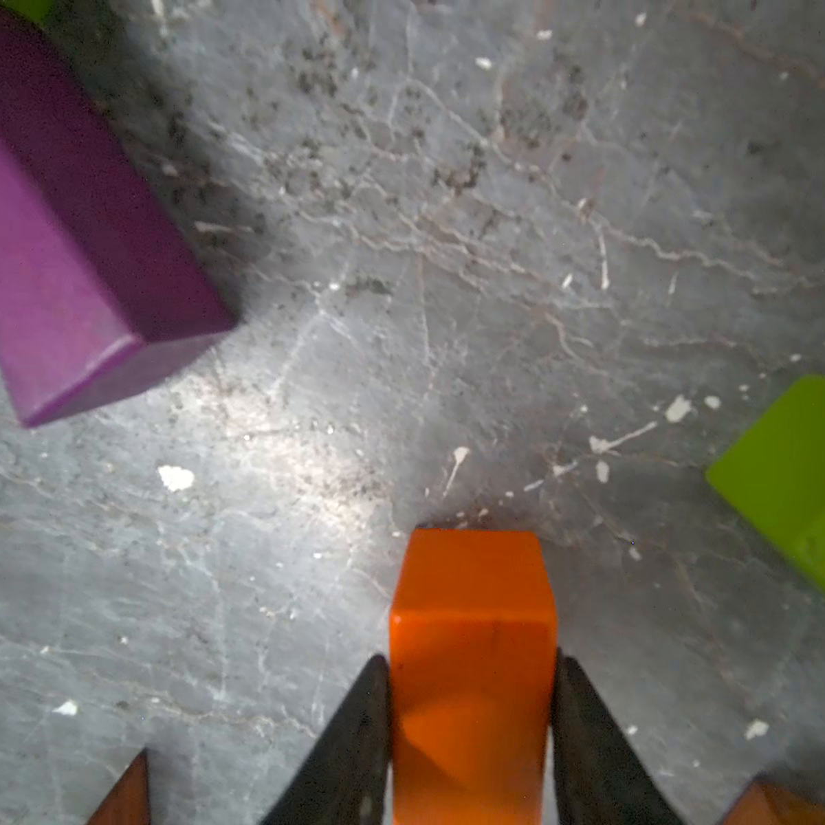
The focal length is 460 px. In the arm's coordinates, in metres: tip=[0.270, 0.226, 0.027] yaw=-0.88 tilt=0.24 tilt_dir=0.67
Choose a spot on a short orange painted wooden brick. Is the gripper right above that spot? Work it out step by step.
Short orange painted wooden brick: at (472, 599)
Going straight down, the gripper lands at: (482, 676)
Gap right in the image ≈ -0.001 m
Gap up in the image ≈ 0.022 m
Image right, in the arm's axes = (cos(yaw), sin(yaw)) = (cos(-0.88), sin(-0.88)) = (0.637, -0.771)
Image up, in the arm's axes = (-sin(yaw), cos(yaw)) = (0.771, 0.637)
Move = gap right * image right + gap up * image up = -0.001 * (0.637, -0.771) + 0.022 * (0.771, 0.637) = (0.016, 0.015) m
New position = tip + move = (0.270, 0.226) + (0.016, 0.015) = (0.286, 0.241) m
Distance to move = sqrt(0.016^2 + 0.015^2) = 0.022 m
Lined up (within 0.02 m)? 0.022 >= 0.02, so no
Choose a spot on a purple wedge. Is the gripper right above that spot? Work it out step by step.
Purple wedge: at (58, 214)
Going straight down, the gripper lands at: (482, 676)
Gap right in the image ≈ -0.061 m
Gap up in the image ≈ 0.082 m
Image right, in the arm's axes = (cos(yaw), sin(yaw)) = (cos(-0.88), sin(-0.88)) = (0.637, -0.771)
Image up, in the arm's axes = (-sin(yaw), cos(yaw)) = (0.771, 0.637)
Move = gap right * image right + gap up * image up = -0.061 * (0.637, -0.771) + 0.082 * (0.771, 0.637) = (0.024, 0.099) m
New position = tip + move = (0.270, 0.226) + (0.024, 0.099) = (0.294, 0.325) m
Distance to move = sqrt(0.024^2 + 0.099^2) = 0.102 m
Lined up (within 0.02 m)? 0.102 >= 0.02, so no
